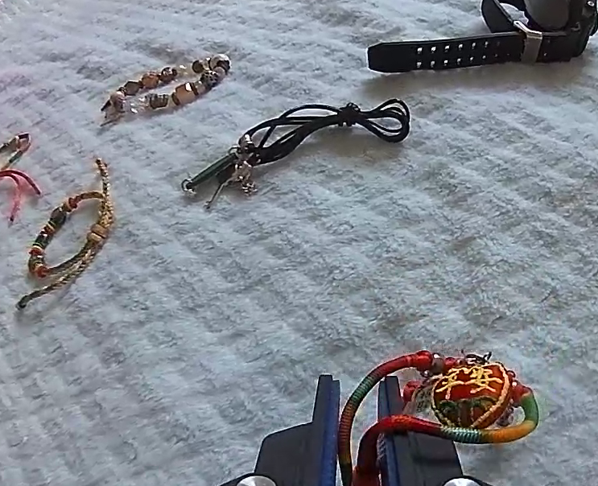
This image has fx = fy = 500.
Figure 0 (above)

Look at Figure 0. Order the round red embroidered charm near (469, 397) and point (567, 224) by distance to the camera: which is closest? the round red embroidered charm near (469, 397)
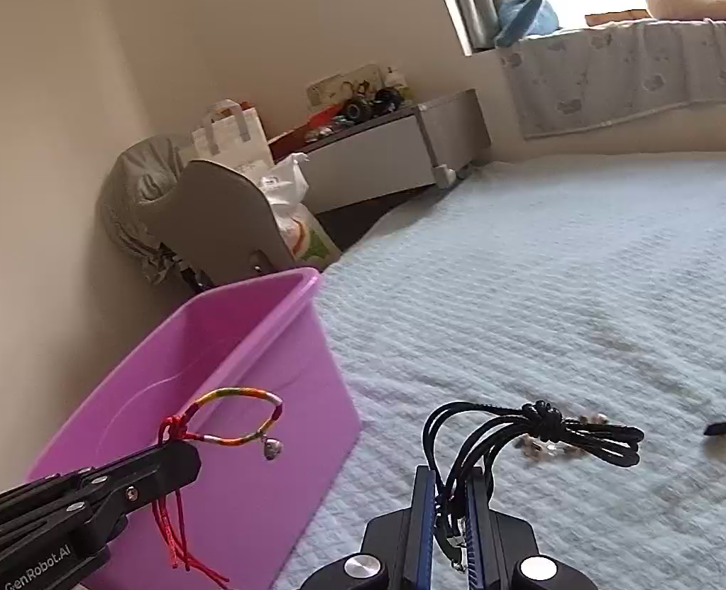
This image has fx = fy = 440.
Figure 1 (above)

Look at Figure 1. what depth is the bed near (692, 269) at 474 mm
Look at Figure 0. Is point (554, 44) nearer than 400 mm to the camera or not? yes
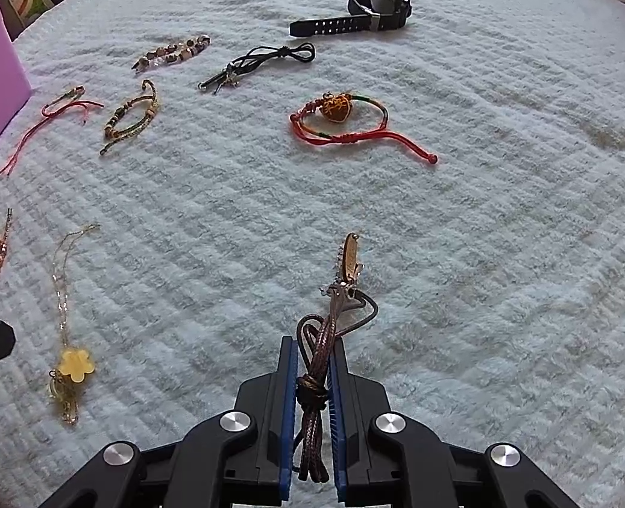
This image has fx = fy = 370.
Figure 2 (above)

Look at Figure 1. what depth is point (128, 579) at 218 mm
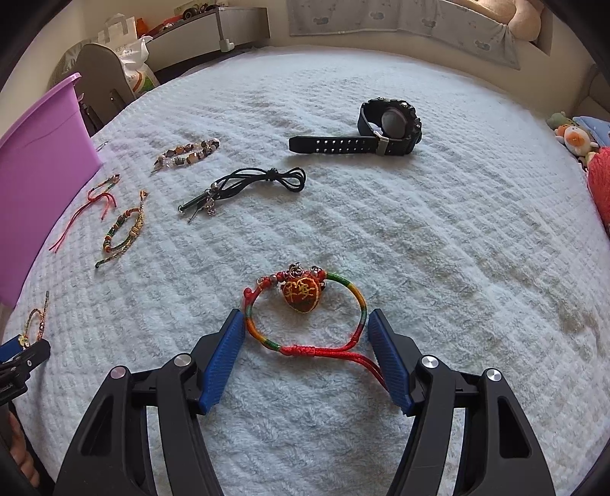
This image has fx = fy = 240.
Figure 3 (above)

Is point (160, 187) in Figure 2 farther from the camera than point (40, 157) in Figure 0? no
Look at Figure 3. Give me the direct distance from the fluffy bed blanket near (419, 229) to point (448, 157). 130 mm
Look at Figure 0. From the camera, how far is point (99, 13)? 432 mm
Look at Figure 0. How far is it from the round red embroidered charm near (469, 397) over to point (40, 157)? 289 mm
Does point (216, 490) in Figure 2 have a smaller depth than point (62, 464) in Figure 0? yes
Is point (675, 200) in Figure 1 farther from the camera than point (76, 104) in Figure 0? yes
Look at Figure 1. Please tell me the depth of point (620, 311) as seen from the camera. 460 mm
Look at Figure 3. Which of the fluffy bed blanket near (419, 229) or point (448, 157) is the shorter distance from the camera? the fluffy bed blanket near (419, 229)
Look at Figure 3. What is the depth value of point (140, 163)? 232 mm
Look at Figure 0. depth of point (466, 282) 161 mm
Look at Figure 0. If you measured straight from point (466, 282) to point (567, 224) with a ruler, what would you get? 47 mm
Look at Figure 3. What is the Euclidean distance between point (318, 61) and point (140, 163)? 564 mm
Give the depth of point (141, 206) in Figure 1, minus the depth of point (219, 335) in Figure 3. 939 mm
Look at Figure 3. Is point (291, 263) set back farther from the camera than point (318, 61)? no
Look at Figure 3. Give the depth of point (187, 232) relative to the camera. 158 mm
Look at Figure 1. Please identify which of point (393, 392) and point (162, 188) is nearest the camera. point (393, 392)
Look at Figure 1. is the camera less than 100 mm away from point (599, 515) no
